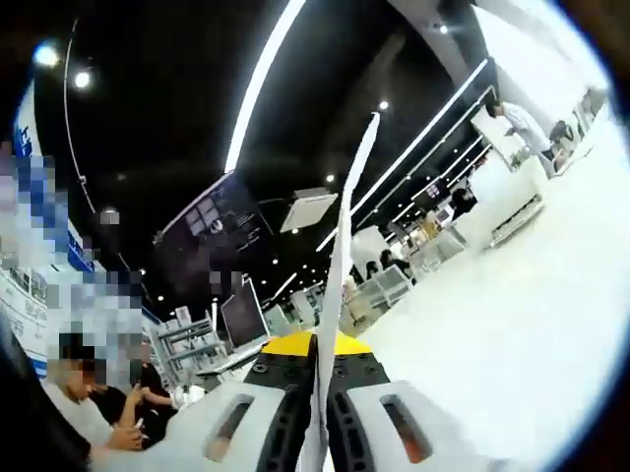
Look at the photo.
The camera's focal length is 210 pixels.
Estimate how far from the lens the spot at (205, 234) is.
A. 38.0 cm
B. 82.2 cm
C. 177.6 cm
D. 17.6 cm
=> B.
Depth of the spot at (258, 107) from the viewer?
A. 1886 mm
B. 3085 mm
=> A.
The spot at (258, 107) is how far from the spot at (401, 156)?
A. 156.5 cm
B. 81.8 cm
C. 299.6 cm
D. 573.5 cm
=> C.
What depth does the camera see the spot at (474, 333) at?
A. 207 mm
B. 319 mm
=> A.
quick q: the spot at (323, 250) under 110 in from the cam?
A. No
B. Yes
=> A.
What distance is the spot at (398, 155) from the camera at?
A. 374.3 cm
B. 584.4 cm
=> A.
